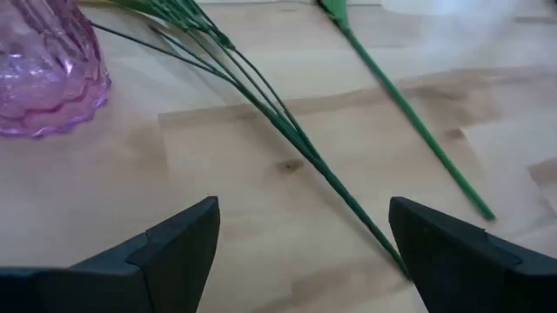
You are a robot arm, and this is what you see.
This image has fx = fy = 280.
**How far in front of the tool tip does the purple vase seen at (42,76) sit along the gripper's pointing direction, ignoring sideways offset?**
1.1 inches ahead.

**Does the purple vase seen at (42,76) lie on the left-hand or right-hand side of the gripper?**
Left, as far as I can tell.

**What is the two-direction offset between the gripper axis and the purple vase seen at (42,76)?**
It's 4.4 inches to the left and 1.9 inches up in the gripper's frame.

